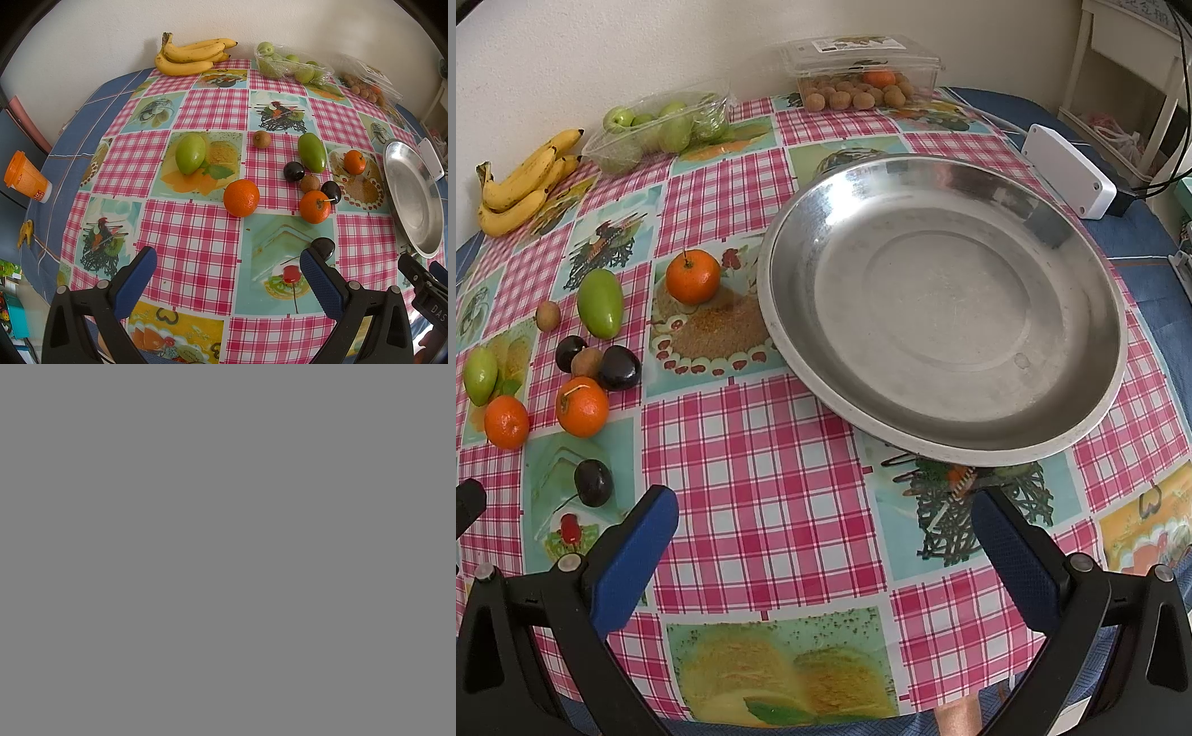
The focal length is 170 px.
The difference in camera distance, the small orange near (354, 162) minus the stemmed orange near (315, 207), is 1.0 inches.
The distance between the lens and the dark plum near (323, 248) is 6.0 inches.
From the viewpoint of this photo, pixel (199, 233) is 7.3 inches away.
Going straight from the small brown fruit near (310, 183) to the green mango near (190, 154) covers 5.7 inches.
The Euclidean distance from the lone brown fruit near (262, 139) to the stemmed orange near (315, 207) measures 4.2 inches.
Of the two, pixel (316, 267) and the green mango near (190, 154), the farther is the green mango near (190, 154).
